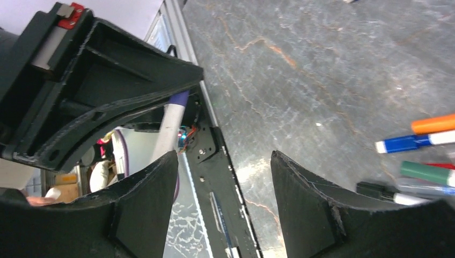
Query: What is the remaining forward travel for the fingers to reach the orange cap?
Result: 1.5 in.
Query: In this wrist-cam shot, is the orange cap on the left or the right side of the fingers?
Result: Right.
